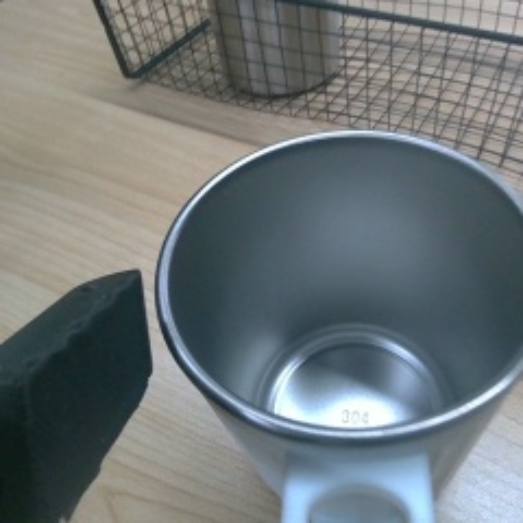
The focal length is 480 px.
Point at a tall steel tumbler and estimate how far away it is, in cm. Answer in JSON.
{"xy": [280, 38], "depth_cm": 29.6}
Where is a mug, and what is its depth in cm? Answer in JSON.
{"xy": [356, 269], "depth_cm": 16.8}
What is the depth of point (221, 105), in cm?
32.8
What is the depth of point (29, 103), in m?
0.349
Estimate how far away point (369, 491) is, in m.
0.087
